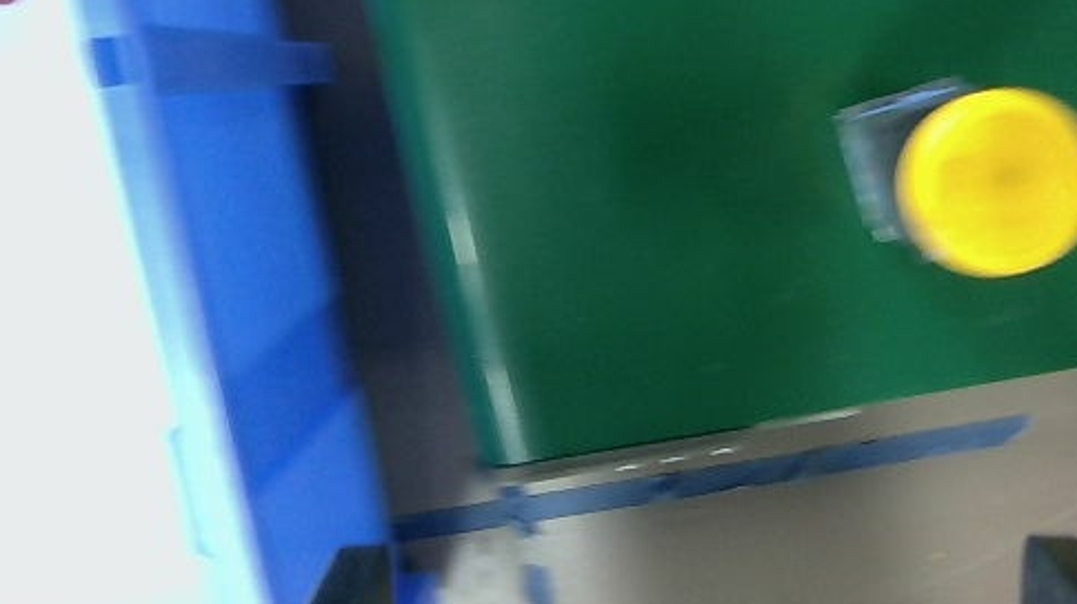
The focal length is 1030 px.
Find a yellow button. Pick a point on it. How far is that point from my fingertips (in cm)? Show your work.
Where the fingertips would meet: at (698, 566), depth ≈ 16.0 cm
Yellow button: at (1000, 183), depth ≈ 24.3 cm
Ahead = object depth − fingertip depth = 24.3 − 16.0 = 8.3 cm
Right of the fingertips ≈ 7.7 cm
Down from the fingertips ≈ -6.1 cm
Straight-line distance = √(ahead² + right² + down²) = √(8.3² + 7.7² + (-6.1)²) = 12.9 cm
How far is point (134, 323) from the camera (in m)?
0.340
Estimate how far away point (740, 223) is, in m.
0.285
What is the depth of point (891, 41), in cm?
28.0
